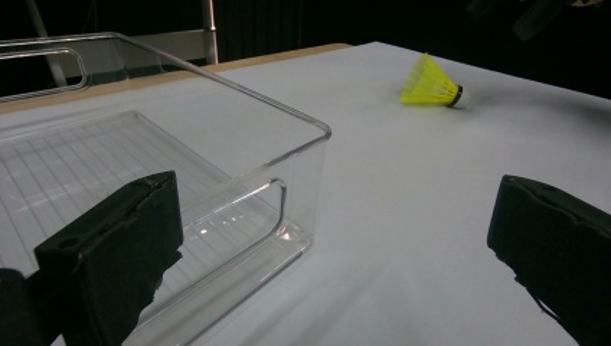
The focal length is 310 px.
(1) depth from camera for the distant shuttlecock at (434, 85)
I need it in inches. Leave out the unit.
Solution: 15.2
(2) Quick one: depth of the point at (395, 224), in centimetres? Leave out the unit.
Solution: 21.4
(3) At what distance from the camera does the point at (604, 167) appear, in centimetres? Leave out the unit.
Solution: 30.3
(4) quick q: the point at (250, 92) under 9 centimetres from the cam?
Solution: No.
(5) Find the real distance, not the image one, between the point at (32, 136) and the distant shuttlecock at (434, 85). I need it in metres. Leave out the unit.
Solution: 0.420
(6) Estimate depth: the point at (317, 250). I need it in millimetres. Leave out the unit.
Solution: 191
